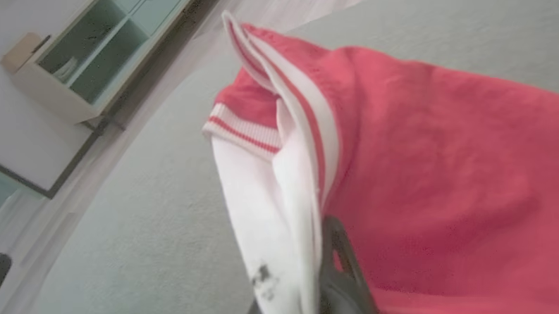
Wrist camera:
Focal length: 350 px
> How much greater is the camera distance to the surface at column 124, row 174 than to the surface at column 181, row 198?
Approx. 15.1 cm
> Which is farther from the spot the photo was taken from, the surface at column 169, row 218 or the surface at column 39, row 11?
The surface at column 39, row 11
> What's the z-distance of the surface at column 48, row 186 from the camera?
Approx. 198.6 cm
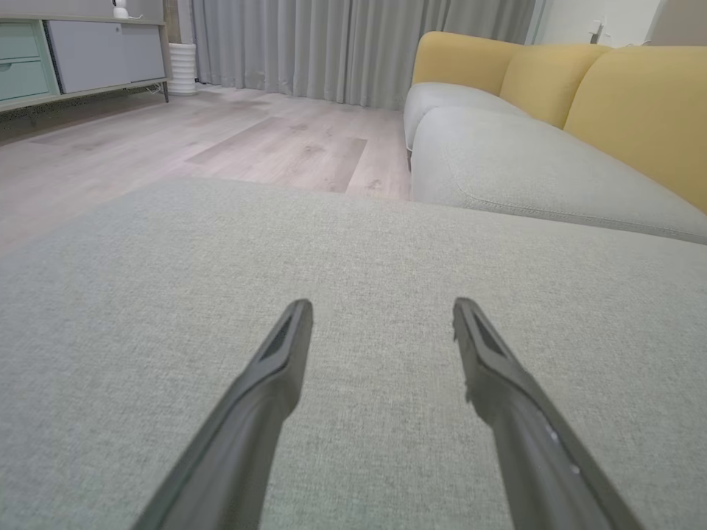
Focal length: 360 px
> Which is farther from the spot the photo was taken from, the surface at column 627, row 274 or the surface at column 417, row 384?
The surface at column 627, row 274
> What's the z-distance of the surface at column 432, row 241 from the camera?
Approx. 34.3 cm
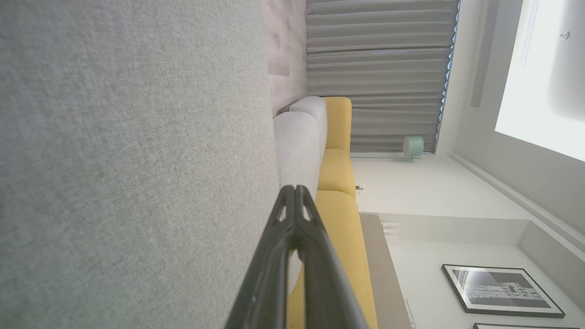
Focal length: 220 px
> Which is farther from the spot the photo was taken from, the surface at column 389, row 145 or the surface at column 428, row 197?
The surface at column 389, row 145
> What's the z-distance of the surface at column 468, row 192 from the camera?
Approx. 216.0 cm
